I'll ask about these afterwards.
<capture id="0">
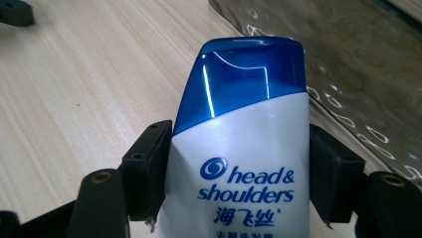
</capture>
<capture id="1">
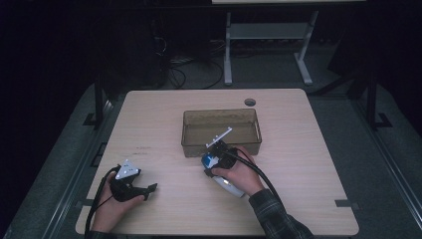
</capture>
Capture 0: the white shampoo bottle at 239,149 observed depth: 3.0 in
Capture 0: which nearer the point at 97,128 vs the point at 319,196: the point at 319,196
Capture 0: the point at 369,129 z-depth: 4.3 in
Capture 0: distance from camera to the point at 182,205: 3.2 in
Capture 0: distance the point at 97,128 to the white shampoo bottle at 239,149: 4.7 in
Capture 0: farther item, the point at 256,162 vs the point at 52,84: the point at 52,84
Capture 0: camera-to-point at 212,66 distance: 3.0 in
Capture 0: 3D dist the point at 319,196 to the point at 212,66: 2.4 in
